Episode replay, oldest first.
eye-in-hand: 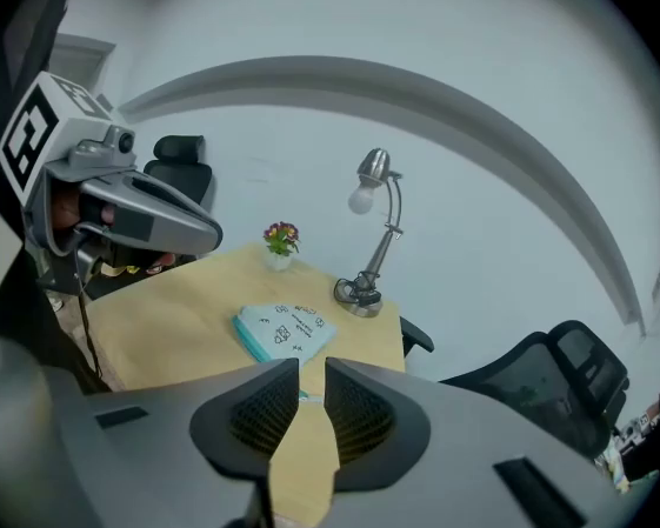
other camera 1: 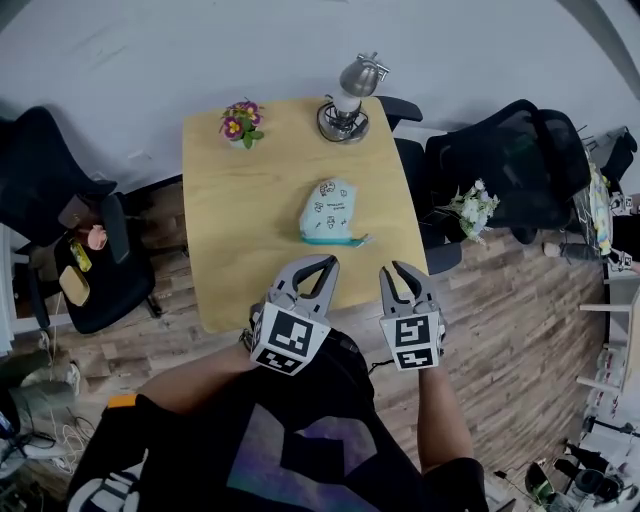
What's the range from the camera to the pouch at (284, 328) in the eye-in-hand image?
275 millimeters

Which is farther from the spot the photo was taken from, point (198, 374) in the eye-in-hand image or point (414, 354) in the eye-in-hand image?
Point (414, 354) in the eye-in-hand image

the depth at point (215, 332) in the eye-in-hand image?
268 millimeters

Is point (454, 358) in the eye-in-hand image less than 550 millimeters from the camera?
Nope

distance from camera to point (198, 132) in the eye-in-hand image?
720 millimeters

